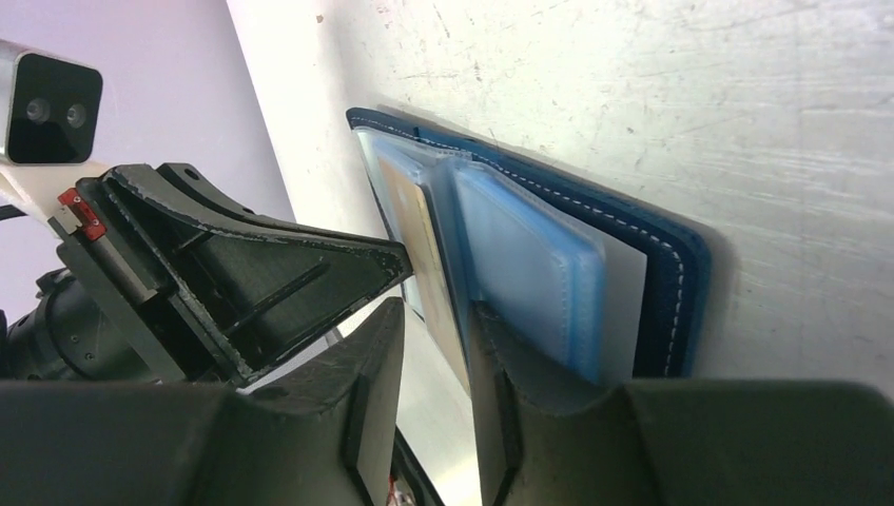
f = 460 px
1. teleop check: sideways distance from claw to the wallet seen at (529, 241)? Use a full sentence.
To be in line with the wallet seen at (529, 241), the fingertips should slide 2.3 cm right.
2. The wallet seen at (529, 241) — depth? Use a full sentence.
The range from the camera to the wallet seen at (529, 241) is 10.6 cm.
